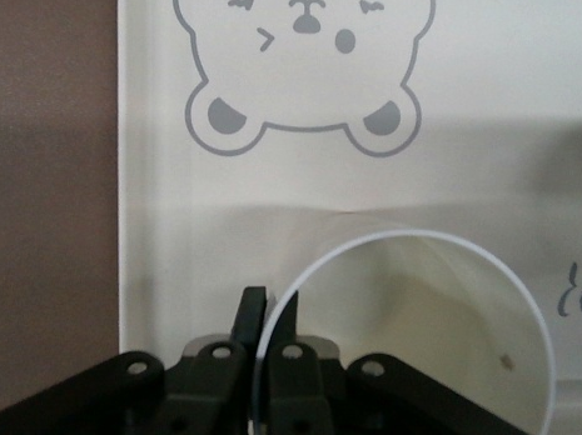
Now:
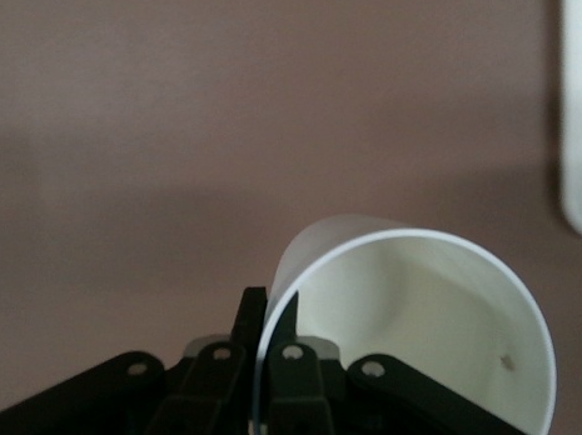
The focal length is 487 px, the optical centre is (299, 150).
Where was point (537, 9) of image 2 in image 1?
[98, 44]
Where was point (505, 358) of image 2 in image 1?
moved
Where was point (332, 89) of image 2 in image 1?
out of view
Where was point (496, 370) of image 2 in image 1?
moved
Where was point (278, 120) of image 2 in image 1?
out of view
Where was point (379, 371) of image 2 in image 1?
on the gripper
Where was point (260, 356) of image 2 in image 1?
on the gripper
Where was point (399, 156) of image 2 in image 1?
out of view
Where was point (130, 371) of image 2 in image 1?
on the gripper
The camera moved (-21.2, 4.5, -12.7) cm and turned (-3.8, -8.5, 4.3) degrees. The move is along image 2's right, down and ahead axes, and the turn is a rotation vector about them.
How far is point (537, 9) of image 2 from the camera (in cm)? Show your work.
Same point in image 1: (98, 44)
Lens distortion: small
Without the rotation = (98, 44) rotated by (3.8, 8.5, -4.3) degrees = (168, 28)
Disparity in x = 168 − 537 = -369 px
Pixels from centre = 168 − 299 = -131 px
Depth = (focal length × move right − pixels from centre × move ahead) ÷ disparity = (487 × (-21.2) − (-131) × (-12.7)) ÷ (-369) = (-10324.4 − 1663.7) ÷ (-369) = -11988.1 ÷ (-369) = 32.5 cm
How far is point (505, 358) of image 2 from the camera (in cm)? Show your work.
Same point in image 1: it moved, so can't triangulate
Estimated depth ≈ 14.6 cm
